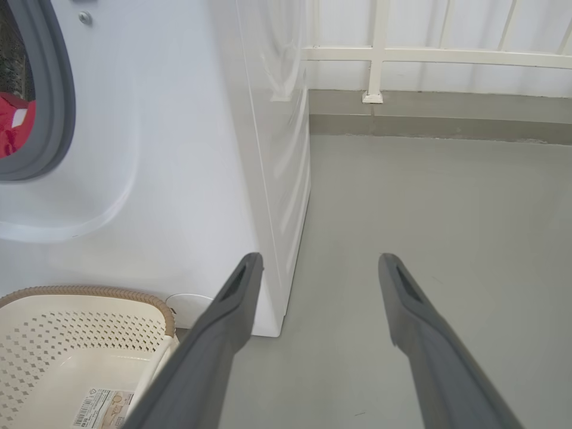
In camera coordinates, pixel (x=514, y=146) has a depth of 88.7 cm.
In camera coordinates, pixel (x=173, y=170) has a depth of 26.8 cm.
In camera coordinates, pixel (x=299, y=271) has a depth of 57.5 cm.
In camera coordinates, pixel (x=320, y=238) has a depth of 64.7 cm.
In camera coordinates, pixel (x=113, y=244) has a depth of 35.3 cm.
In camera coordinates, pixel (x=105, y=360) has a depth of 47.1 cm.
